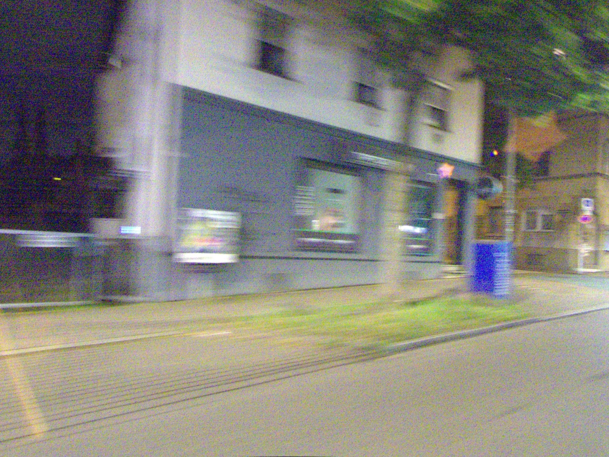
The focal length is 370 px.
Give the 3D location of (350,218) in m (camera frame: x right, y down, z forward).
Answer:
(1.29, -0.26, 10.61)

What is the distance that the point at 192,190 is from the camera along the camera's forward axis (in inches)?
305

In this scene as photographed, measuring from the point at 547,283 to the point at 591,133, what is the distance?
13102mm

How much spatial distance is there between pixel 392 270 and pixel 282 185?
3.50 metres

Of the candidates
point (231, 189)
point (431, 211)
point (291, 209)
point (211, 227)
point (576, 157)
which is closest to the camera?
point (211, 227)

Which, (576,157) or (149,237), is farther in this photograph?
(576,157)

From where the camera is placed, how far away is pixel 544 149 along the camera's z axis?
22606mm

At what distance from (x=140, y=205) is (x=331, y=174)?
202 inches

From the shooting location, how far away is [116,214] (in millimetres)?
12743

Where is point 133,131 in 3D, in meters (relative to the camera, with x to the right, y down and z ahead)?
(-4.21, -2.29, 9.06)

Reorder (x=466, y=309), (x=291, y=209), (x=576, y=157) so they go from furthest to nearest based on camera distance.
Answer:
(x=576, y=157)
(x=291, y=209)
(x=466, y=309)

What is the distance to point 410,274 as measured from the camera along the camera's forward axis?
11.6 meters

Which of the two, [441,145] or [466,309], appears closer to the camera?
[466,309]

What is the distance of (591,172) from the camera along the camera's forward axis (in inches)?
801

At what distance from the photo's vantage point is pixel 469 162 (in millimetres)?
13071

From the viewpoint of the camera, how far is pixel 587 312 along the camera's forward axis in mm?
8201

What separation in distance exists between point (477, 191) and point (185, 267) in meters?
10.0

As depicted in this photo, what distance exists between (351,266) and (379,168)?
2848 millimetres

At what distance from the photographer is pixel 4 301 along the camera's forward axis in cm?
665

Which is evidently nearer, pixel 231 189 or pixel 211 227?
pixel 211 227

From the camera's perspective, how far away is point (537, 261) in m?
22.4

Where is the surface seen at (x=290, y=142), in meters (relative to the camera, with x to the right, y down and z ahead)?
(-0.35, -2.01, 9.15)

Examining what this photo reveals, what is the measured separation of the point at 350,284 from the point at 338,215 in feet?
5.98
